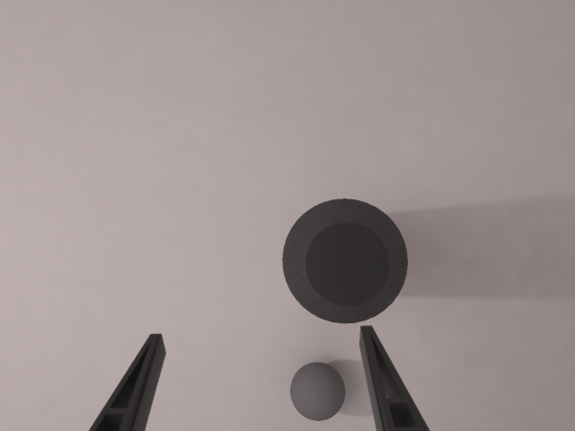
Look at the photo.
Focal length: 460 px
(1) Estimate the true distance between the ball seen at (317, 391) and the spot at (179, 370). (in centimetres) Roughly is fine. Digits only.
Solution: 12
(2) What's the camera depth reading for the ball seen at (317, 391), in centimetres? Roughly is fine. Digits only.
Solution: 31
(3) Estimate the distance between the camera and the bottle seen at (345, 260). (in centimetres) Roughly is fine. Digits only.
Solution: 16
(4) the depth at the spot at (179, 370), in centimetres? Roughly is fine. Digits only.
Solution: 36
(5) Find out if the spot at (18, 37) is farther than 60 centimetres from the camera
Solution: no
